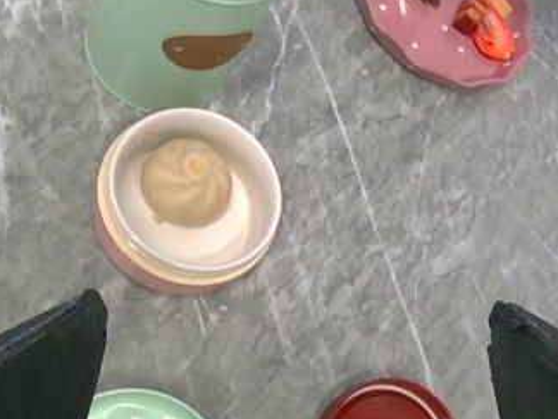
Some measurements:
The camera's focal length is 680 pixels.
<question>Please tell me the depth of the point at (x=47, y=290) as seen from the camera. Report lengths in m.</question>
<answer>About 0.423 m.</answer>
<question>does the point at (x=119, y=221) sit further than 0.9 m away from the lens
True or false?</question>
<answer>False.</answer>
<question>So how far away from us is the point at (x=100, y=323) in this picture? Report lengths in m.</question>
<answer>About 0.152 m.</answer>
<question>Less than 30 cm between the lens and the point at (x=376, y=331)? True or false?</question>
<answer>False.</answer>
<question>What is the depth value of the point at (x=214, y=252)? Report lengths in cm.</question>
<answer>About 44.7 cm.</answer>
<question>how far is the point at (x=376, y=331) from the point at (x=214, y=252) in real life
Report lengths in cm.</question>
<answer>About 14.0 cm.</answer>
